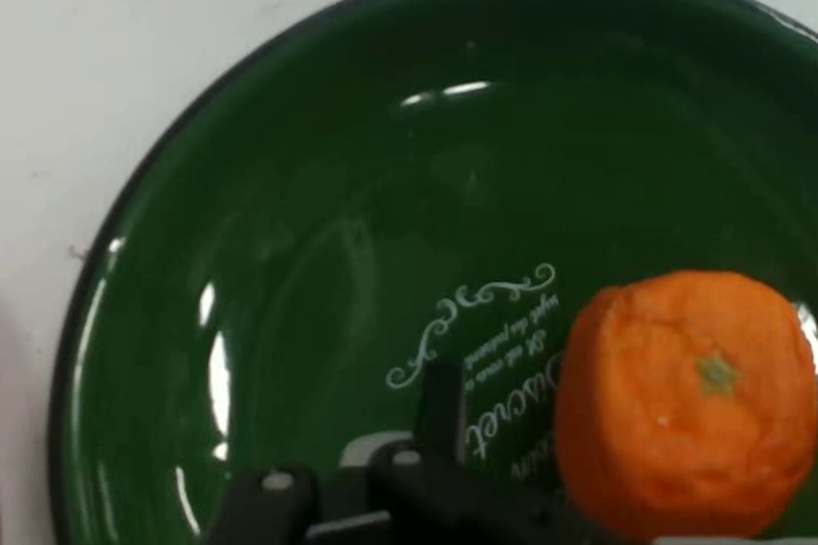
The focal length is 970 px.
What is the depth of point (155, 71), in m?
0.289
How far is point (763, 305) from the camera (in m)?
0.211
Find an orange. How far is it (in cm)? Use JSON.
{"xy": [686, 397], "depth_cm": 20.0}
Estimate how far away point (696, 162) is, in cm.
26.7
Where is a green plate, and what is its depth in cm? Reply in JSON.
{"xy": [478, 145], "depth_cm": 27.2}
